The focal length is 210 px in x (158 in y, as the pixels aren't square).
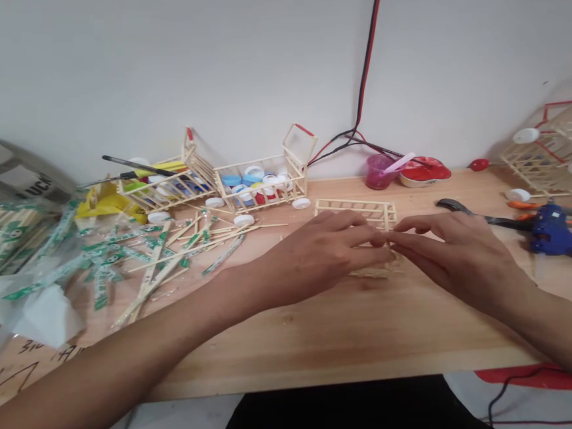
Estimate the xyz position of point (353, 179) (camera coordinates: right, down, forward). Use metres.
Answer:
(0.141, -0.096, 0.419)

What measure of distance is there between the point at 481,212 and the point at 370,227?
1.007ft

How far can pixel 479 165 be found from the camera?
0.39 meters

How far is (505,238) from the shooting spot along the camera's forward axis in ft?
0.96

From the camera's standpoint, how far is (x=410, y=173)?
0.40 metres

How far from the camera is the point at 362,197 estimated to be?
1.291 ft

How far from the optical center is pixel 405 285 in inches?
10.34

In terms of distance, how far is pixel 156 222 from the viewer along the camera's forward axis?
38.7 centimetres

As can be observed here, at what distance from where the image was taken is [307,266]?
16.2cm

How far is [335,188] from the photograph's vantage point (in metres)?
0.41

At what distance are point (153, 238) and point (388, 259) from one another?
35.4cm

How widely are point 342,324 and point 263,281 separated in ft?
0.49

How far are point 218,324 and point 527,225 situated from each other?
456 millimetres

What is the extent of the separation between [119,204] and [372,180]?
45.4 centimetres

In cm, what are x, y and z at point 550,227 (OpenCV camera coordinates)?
(37.1, 2.5, 26.1)

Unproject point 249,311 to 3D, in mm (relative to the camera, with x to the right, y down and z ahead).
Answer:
(-28, 101, 172)

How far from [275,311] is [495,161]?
54.2 centimetres

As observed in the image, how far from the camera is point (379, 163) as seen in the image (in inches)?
15.13
